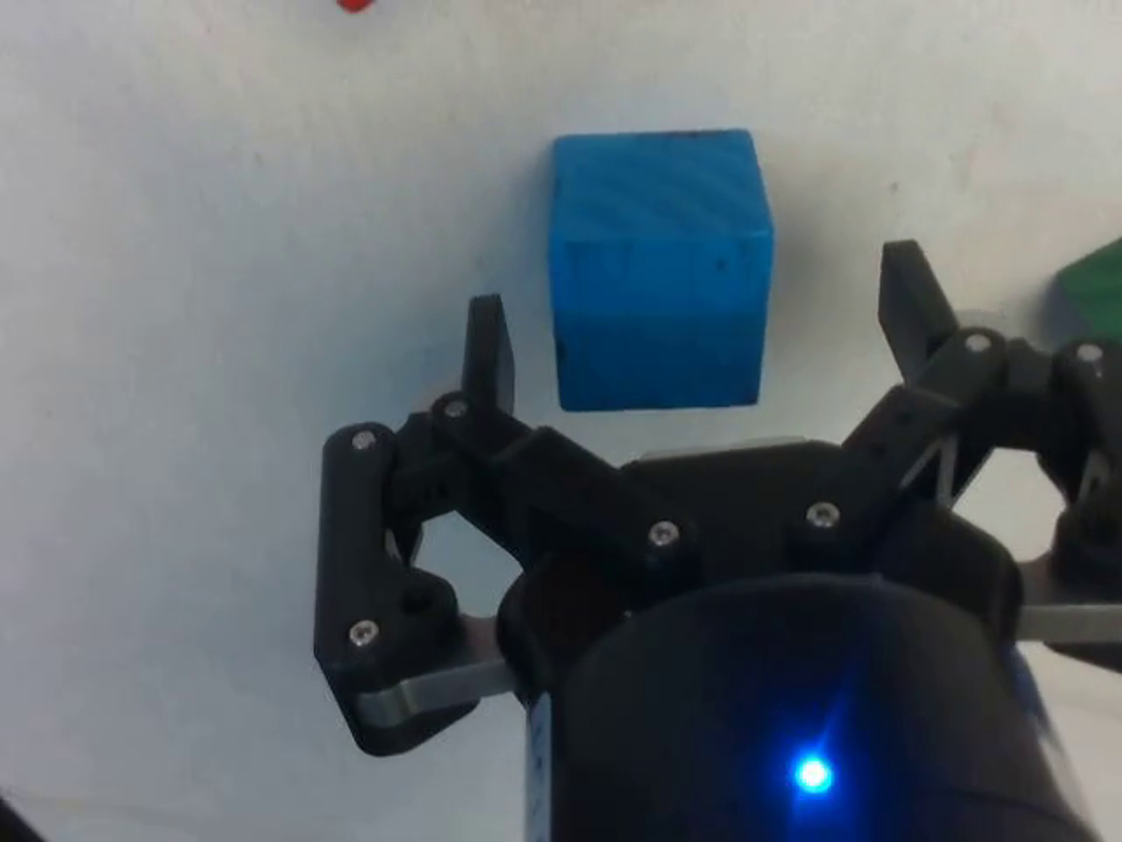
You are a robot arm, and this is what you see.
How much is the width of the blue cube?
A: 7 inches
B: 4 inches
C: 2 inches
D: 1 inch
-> C: 2 inches
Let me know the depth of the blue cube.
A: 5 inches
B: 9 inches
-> B: 9 inches
